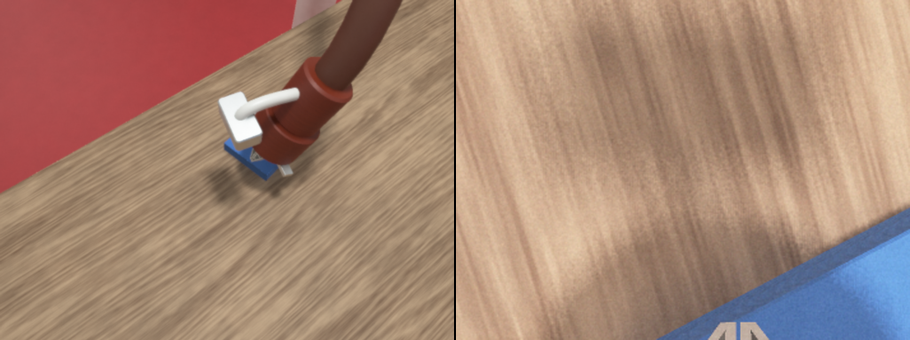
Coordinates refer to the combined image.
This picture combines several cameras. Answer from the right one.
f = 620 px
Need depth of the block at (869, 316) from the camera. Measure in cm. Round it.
13 centimetres
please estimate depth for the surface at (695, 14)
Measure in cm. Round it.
15 centimetres
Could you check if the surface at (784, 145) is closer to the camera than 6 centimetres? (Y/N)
N
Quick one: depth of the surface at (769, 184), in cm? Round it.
15 centimetres
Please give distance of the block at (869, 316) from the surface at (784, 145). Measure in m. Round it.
0.04 metres
